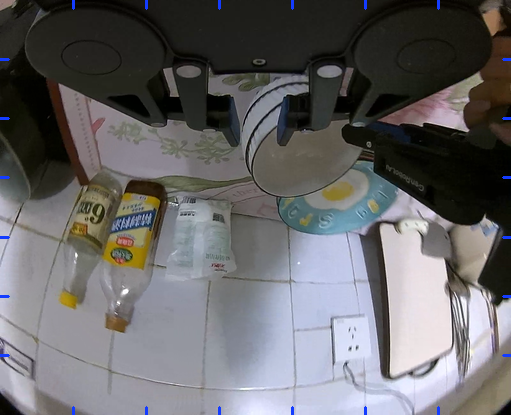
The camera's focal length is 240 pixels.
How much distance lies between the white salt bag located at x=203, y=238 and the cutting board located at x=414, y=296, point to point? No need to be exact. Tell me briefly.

48 cm

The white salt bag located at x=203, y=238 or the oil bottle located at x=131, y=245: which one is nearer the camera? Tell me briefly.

That would be the oil bottle.

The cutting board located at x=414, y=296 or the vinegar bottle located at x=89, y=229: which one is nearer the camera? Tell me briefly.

The vinegar bottle is closest.

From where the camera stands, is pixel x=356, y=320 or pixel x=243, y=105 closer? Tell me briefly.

Pixel x=243, y=105, by the look of it.

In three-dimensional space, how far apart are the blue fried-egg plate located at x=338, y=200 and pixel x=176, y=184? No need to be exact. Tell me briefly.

Somewhere around 28 cm.

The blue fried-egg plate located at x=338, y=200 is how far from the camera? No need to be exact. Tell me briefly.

Depth: 40 cm.

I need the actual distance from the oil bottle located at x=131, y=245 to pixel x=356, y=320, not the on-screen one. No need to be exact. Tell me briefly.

Close to 44 cm.

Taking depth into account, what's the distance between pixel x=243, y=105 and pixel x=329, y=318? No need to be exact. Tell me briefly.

My estimate is 40 cm.

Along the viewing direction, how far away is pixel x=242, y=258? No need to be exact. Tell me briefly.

43 cm.

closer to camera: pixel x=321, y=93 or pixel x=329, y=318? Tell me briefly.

Pixel x=321, y=93 is in front.

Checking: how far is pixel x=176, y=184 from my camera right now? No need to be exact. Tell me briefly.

Its depth is about 39 cm.

